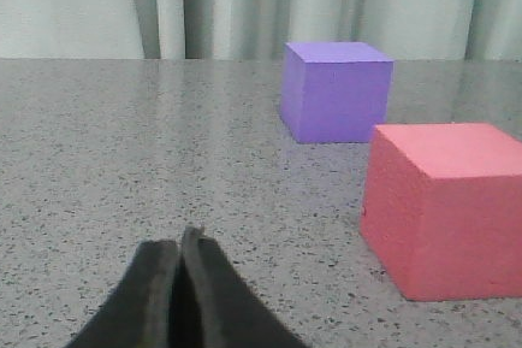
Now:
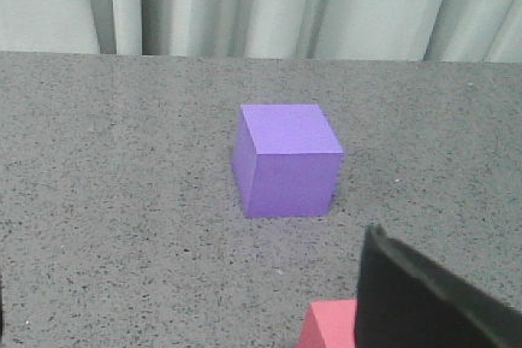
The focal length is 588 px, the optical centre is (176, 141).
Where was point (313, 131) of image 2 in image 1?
[360, 53]
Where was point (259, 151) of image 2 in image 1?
[306, 60]
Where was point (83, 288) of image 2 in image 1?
[135, 182]
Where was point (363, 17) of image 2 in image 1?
[399, 19]
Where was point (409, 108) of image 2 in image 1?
[456, 84]
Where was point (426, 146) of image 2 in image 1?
[478, 104]
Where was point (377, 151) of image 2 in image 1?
[427, 107]
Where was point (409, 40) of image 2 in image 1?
[447, 39]
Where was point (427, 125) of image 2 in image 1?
[477, 93]
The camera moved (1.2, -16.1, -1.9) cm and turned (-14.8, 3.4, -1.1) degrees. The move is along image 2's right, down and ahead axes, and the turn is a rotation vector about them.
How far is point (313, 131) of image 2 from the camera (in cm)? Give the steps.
In image 1: (360, 53)
Lens distortion: small
With the camera's turn undone = (360, 53) rotated by (14.8, -3.4, 1.1) degrees = (338, -106)
Shift in y = -106 − 131 = -237 px
Pixels from centre = -106 − 141 = -247 px
Depth = (focal length × move down − pixels from centre × move ahead) ÷ shift = (588 × (-16.1) − (-247) × (-1.9)) ÷ (-237) = (-9466.8 − 469.3) ÷ (-237) = -9936.1 ÷ (-237) = 41.9 cm
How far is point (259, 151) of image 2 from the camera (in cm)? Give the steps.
In image 1: (306, 60)
Lens distortion: small
With the camera's turn undone = (306, 60) rotated by (14.8, -3.4, 1.1) degrees = (281, -100)
Shift in y = -100 − 151 = -251 px
Pixels from centre = -100 − 141 = -241 px
Depth = (focal length × move down − pixels from centre × move ahead) ÷ shift = (588 × (-16.1) − (-241) × (-1.9)) ÷ (-251) = (-9466.8 − 457.9) ÷ (-251) = -9924.7 ÷ (-251) = 39.5 cm
